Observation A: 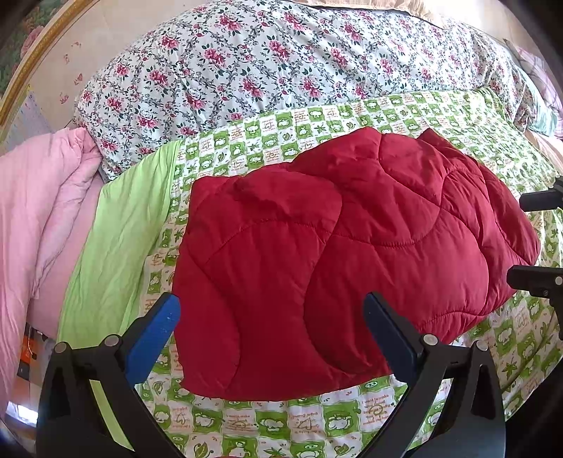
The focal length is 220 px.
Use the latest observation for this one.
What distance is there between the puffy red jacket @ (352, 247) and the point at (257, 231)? Around 9.6 cm.
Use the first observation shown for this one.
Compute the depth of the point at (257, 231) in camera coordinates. Around 22.4 cm.
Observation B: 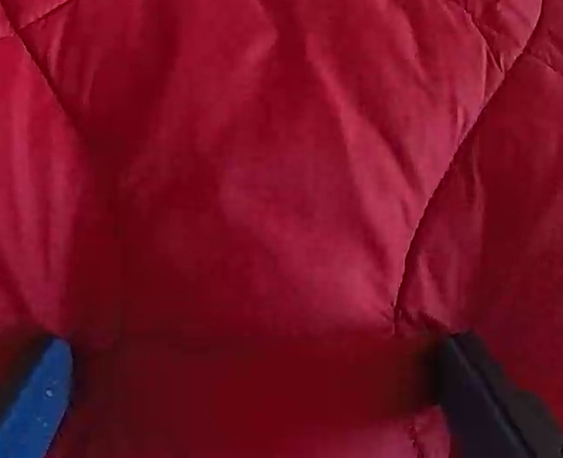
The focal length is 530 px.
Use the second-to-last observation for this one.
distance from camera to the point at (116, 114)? Around 40.6 cm.
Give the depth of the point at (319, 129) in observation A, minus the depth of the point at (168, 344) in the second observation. 36.1 cm.
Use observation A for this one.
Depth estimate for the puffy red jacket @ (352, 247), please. Around 18.1 cm.
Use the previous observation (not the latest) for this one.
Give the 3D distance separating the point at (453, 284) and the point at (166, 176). Around 57.8 cm.
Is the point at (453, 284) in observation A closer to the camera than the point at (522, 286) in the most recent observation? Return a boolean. False
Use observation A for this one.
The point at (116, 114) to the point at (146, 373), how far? Around 61.7 cm.
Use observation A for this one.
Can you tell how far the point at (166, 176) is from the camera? Around 48.6 cm.
